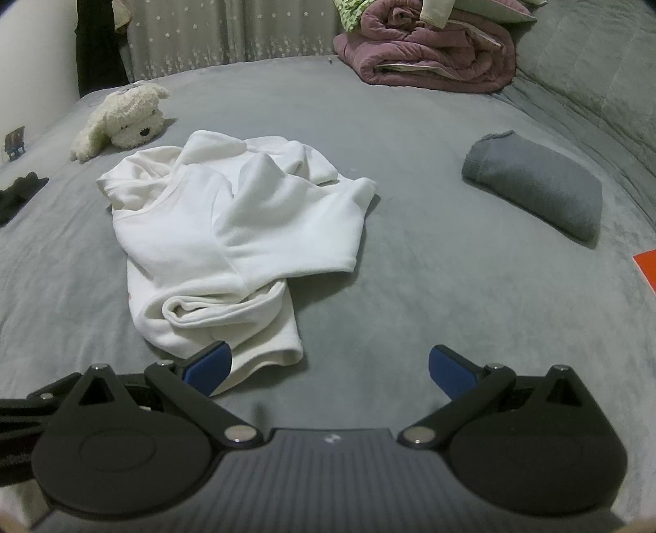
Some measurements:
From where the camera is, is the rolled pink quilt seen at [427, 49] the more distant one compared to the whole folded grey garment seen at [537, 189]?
Yes.
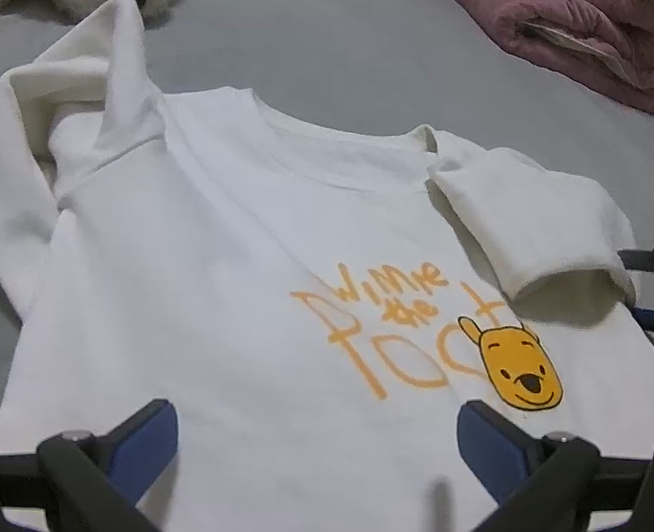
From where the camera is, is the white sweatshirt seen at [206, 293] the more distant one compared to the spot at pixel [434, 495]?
Yes.
